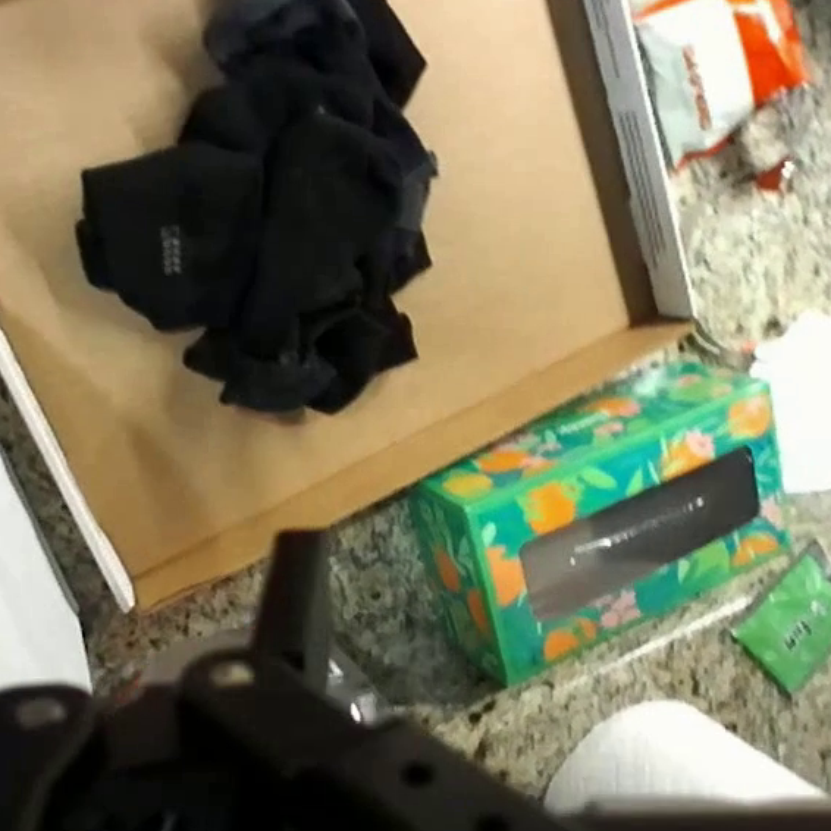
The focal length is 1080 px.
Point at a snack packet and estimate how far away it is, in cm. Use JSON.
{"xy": [723, 49], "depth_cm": 65.7}
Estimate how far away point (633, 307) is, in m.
0.718
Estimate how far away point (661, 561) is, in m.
0.668
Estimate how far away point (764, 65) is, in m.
0.666
